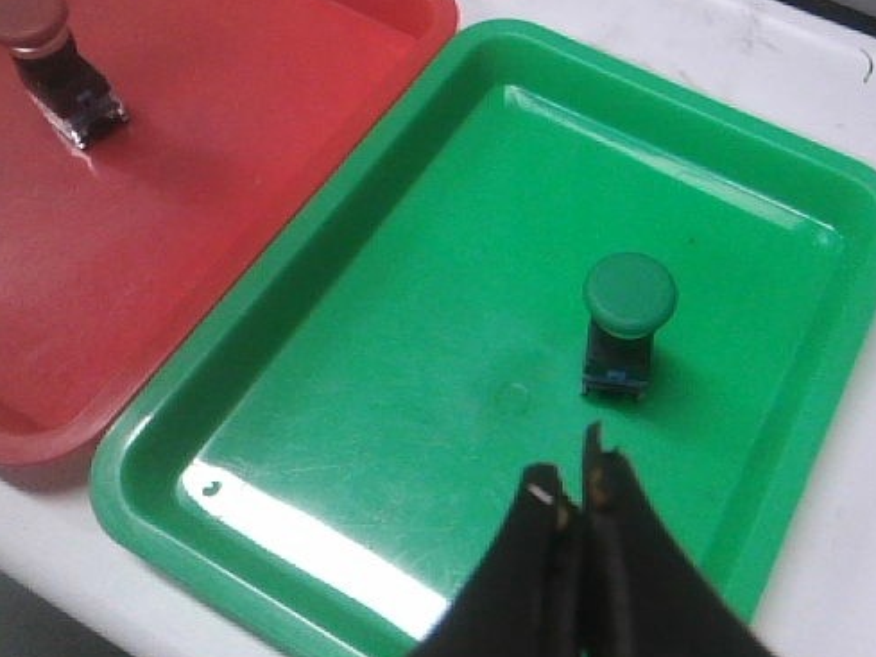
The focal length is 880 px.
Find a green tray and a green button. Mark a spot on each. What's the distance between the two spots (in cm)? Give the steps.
Green tray: at (319, 462), depth ≈ 38.4 cm
Green button: at (629, 290), depth ≈ 35.4 cm
Offset in the image plane ≈ 15.2 cm
Depth offset = 38.4 − 35.4 = 3.0 cm
Straight-line distance = √(offset in the image plane² + depth offset²) = √(15.2² + 3.0²) = 15.5 cm
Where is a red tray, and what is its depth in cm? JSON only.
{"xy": [255, 40], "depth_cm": 50.9}
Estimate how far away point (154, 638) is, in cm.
34.3
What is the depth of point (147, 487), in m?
0.359
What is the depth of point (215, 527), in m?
0.365
